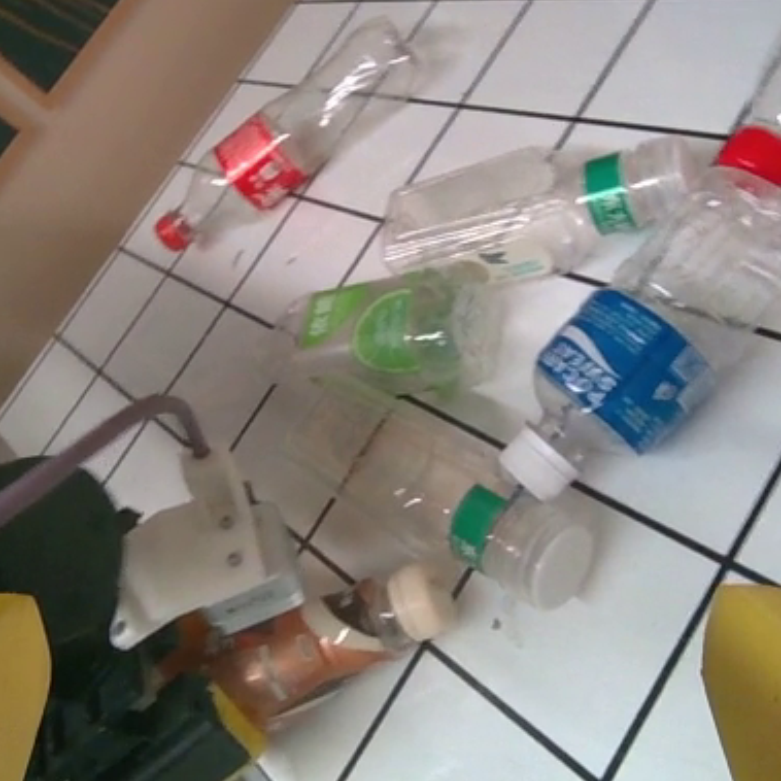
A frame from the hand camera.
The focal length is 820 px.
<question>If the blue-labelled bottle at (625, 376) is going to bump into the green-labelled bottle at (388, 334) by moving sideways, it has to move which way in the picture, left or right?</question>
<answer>left</answer>
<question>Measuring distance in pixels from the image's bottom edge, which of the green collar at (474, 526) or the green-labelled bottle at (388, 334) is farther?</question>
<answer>the green-labelled bottle</answer>
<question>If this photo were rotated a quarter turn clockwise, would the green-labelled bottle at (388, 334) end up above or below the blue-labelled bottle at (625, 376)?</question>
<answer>above</answer>
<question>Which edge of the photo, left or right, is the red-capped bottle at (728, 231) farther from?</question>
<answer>left</answer>
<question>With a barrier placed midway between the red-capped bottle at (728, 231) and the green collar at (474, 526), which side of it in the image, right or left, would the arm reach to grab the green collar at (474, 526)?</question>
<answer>left</answer>
